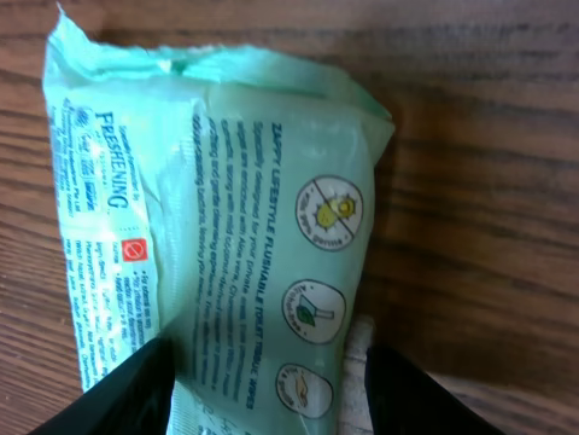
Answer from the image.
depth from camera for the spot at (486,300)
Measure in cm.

Approx. 9.1 centimeters.

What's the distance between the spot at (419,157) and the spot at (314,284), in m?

Approx. 0.036 meters.

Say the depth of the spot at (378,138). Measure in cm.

Approx. 7.7 centimeters.

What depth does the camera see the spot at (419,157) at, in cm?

Approx. 8.7 centimeters.

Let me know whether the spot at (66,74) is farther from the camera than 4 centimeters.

Yes.

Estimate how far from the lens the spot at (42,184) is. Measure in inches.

Approx. 4.5 inches.

